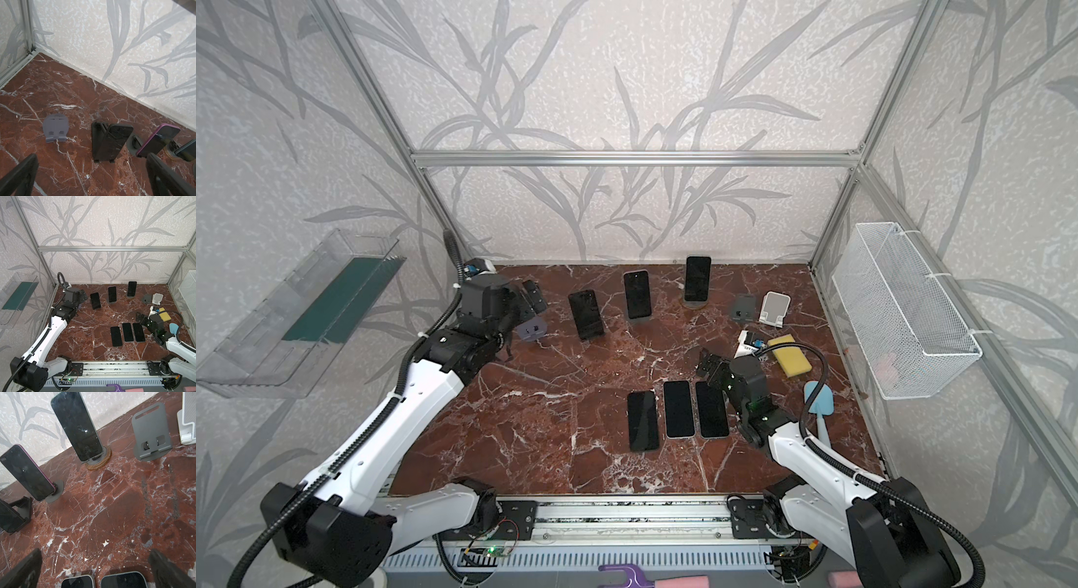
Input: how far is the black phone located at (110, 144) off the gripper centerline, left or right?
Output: Right: 0.055 m
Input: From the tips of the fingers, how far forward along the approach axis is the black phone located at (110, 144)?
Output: 0.161 m
